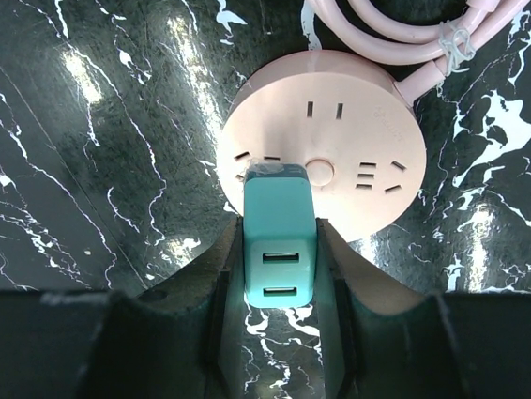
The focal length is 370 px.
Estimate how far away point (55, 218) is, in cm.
25.3
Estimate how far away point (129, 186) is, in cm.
23.0
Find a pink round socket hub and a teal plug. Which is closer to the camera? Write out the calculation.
Pink round socket hub: at (325, 112), depth ~ 15.9 cm
Teal plug: at (279, 221), depth ~ 12.9 cm
Depths: 12.9 < 15.9
Closer to the camera: teal plug
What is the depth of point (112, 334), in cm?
3.7
